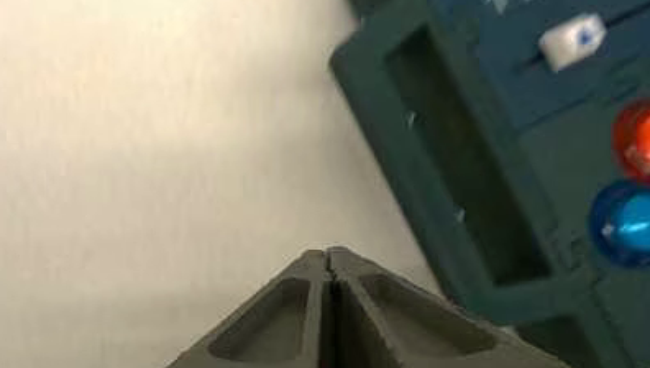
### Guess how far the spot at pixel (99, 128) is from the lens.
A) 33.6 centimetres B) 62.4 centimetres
A)

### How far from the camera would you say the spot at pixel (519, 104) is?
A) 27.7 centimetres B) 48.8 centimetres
A)

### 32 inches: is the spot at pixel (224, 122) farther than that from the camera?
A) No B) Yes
A)

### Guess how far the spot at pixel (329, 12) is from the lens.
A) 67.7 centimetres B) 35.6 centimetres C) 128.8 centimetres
B)

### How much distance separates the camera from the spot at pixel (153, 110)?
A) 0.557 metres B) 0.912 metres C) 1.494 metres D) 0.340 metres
D)

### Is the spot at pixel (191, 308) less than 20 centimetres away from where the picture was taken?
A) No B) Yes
A)

